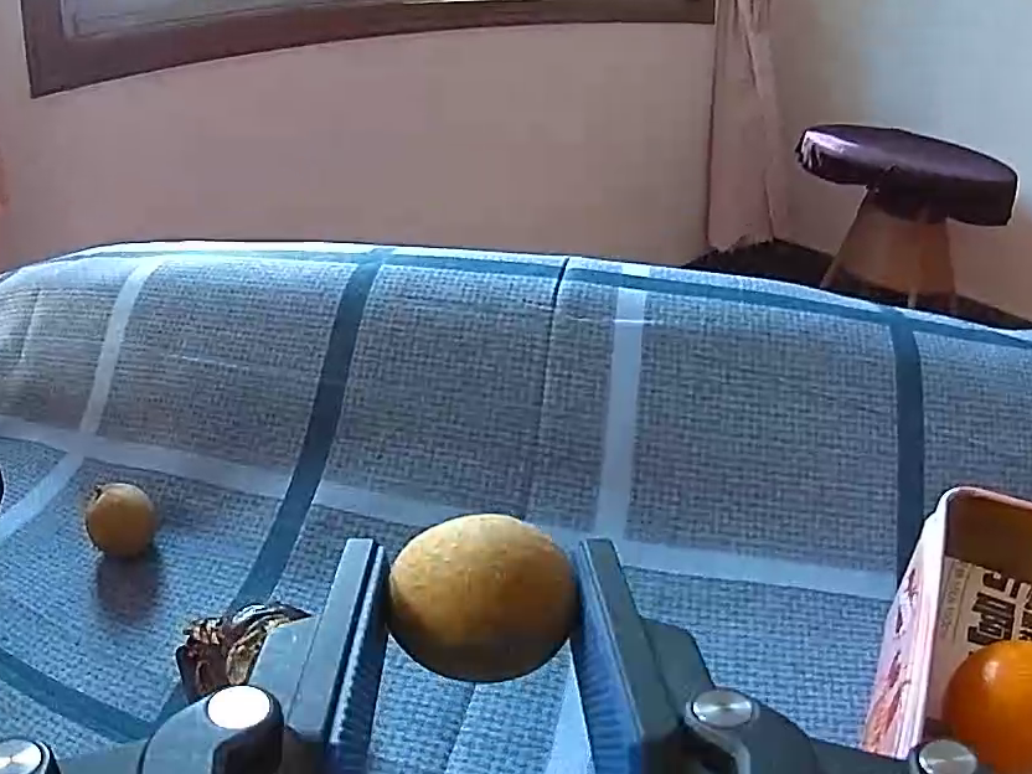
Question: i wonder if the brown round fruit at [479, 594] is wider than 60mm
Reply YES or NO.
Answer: NO

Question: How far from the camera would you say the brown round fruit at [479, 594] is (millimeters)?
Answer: approximately 103mm

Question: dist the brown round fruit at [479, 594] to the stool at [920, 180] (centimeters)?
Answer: approximately 184.5cm

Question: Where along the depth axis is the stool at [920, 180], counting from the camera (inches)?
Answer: approximately 60.5in

